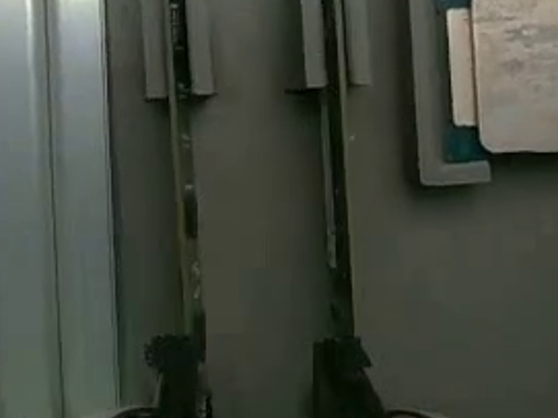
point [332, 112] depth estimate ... 190 millimeters
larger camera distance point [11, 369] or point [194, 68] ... point [11, 369]
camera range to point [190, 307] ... 201 millimeters
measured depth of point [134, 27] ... 202 millimeters
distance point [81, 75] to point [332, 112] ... 66 millimeters
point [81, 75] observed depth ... 205 millimeters
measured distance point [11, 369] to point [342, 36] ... 121 millimeters
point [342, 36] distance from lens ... 183 millimeters
